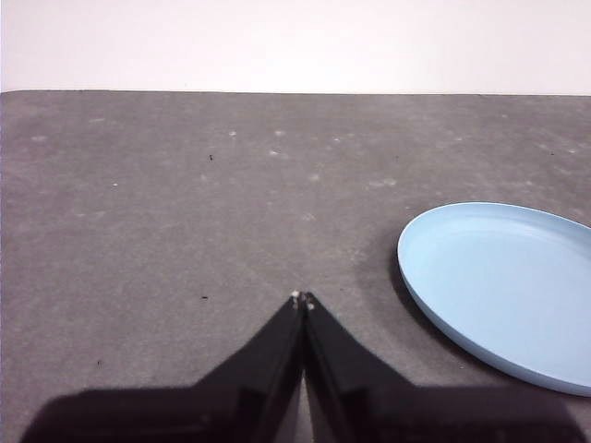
The light-blue plate at (503, 281) is how far from the camera in m? Number only.
0.339
How far does the spot at pixel (528, 168) lie from the point of view of this shot in m? Number only.
0.547
Looking at this photo, what's the depth of the spot at pixel (224, 53) in m? Number only.
0.723
